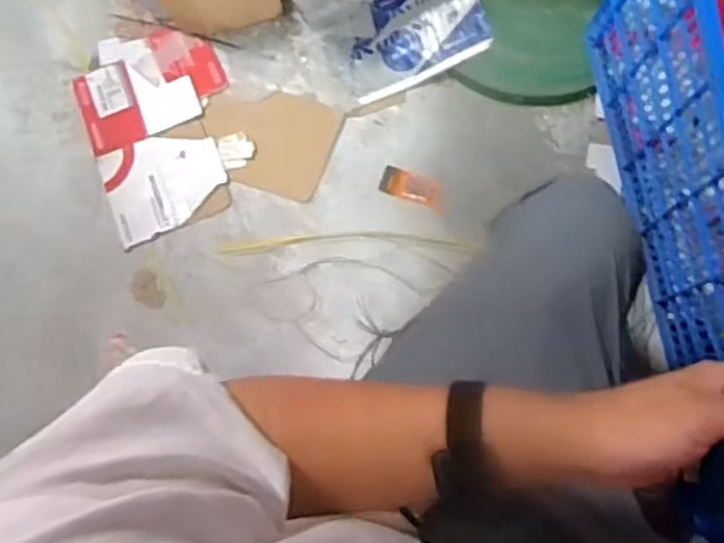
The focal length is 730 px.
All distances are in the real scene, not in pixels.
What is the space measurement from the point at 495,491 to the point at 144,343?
82.9 centimetres

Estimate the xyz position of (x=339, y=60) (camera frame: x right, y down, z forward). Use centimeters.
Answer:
(-3.6, -38.7, 129.4)

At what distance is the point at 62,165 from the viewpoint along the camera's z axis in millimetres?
1288

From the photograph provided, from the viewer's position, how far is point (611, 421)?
0.38 m

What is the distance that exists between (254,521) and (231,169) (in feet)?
3.28

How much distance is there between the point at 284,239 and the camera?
123.6cm

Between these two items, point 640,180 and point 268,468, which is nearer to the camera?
point 268,468

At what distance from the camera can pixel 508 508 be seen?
0.47 metres

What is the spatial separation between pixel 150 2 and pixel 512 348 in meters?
1.02

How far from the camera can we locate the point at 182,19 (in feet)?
4.28

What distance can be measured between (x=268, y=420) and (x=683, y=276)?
777mm

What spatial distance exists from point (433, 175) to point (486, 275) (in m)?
0.64

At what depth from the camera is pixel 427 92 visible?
1288 mm

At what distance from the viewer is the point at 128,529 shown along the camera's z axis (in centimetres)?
24.9

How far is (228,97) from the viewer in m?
1.31

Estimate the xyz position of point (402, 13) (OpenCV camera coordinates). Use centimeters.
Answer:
(7.7, -47.4, 127.7)

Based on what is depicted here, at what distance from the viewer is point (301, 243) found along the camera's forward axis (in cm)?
123.2

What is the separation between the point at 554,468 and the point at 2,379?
36.90 inches

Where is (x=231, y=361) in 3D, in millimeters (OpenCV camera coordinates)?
(-197, 133, 1172)
